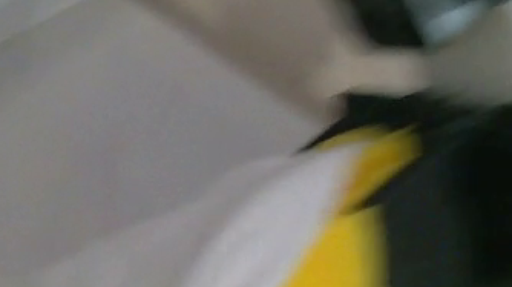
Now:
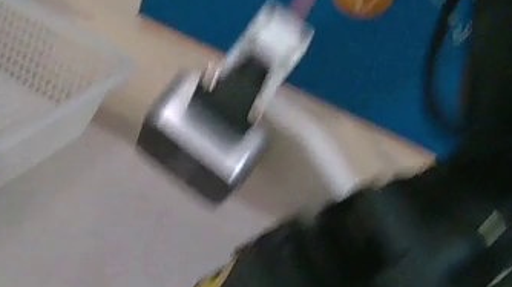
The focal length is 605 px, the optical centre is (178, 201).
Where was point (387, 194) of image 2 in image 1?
moved
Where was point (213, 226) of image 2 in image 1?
[229, 106]
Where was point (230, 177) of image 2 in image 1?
moved
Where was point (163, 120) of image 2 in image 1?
moved
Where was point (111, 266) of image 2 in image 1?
[121, 136]
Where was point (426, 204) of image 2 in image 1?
moved
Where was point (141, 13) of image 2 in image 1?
out of view
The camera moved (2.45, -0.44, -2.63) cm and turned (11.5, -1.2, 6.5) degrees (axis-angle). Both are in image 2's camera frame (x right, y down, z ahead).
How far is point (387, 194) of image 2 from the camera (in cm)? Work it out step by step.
In image 1: it moved, so can't triangulate
Depth ≈ 17.1 cm
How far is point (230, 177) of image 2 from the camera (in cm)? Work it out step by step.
In image 1: it moved, so can't triangulate
Depth ≈ 20.2 cm
